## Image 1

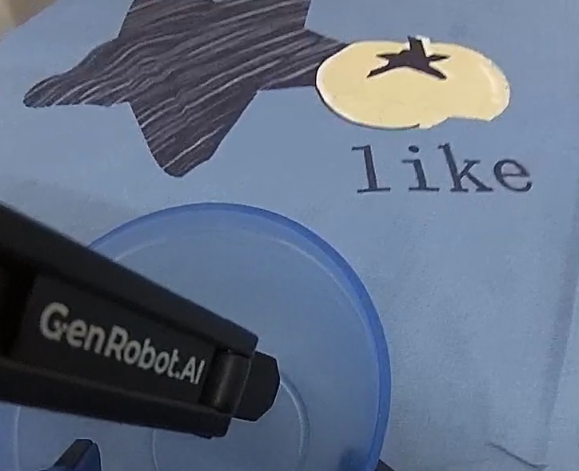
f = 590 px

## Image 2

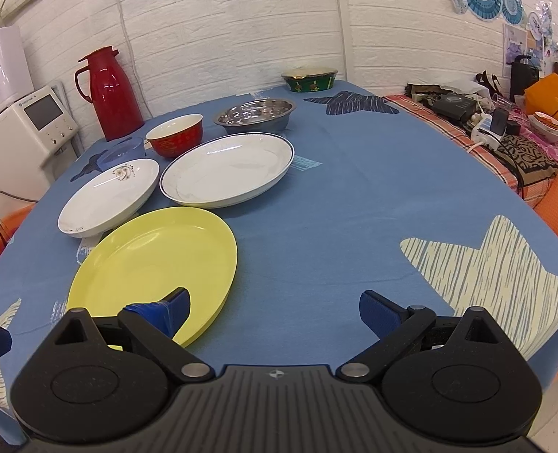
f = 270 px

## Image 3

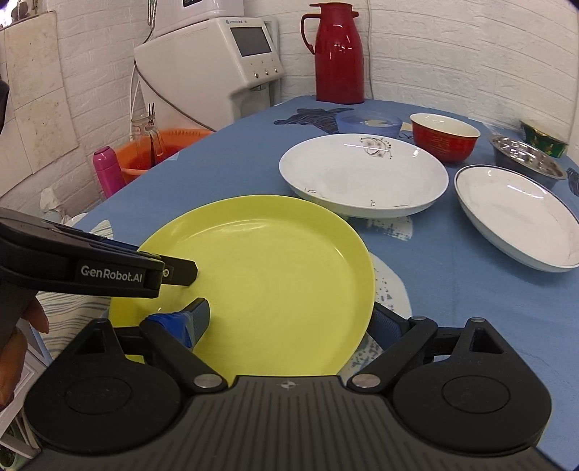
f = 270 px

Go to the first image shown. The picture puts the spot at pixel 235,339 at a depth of 10 cm.
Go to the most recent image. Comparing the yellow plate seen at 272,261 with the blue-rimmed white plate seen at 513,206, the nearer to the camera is the yellow plate.
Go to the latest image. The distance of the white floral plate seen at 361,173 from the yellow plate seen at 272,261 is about 19 cm.
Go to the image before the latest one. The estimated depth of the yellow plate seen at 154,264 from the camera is 25 cm.
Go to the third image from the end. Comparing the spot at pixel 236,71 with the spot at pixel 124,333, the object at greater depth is the spot at pixel 236,71.
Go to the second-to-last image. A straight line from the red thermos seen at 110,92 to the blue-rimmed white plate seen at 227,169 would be 58 cm long.
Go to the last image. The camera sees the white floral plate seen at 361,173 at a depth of 31 cm.
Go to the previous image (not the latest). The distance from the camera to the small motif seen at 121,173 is 40 cm.
